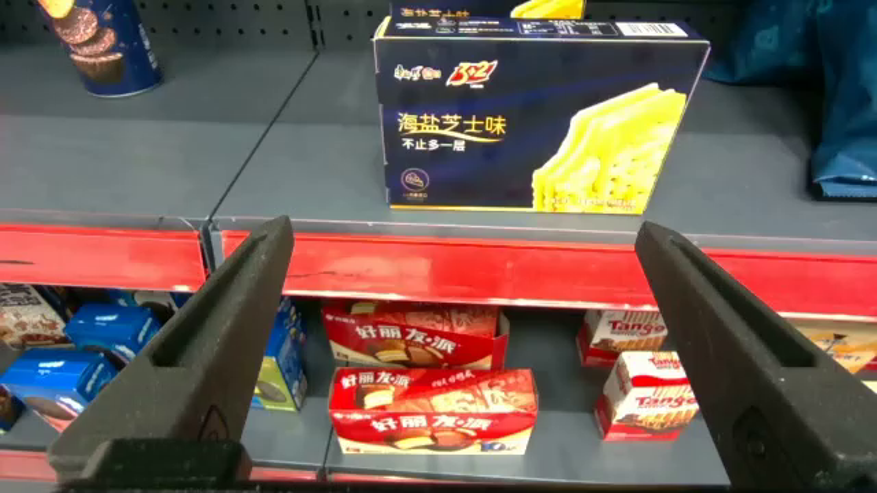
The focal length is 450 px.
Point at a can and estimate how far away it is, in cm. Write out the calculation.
Position in the image: (99, 29)
Edge pixels: (69, 55), (141, 26)
Size in pixels = √((141 − 69)² + (55 − 26)²) = 78 px
Real size ≈ 5.7 cm
Depth = focal length × real size / size in pixels = 450 × 5.7 / 78 = 32.9 cm
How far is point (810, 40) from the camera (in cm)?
33.1
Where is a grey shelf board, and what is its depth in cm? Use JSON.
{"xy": [567, 458], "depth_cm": 50.1}
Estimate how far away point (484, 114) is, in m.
0.22
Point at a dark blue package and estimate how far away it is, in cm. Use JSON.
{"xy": [844, 158], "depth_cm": 26.2}
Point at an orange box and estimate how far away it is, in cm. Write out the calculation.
Position in the image: (403, 411)
Edge pixels: (329, 411), (536, 411)
Size in pixels = 536 − 329 = 207 px
Real size ≈ 21.1 cm
Depth = focal length × real size / size in pixels = 450 × 21.1 / 207 = 45.9 cm
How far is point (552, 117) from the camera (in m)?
0.22
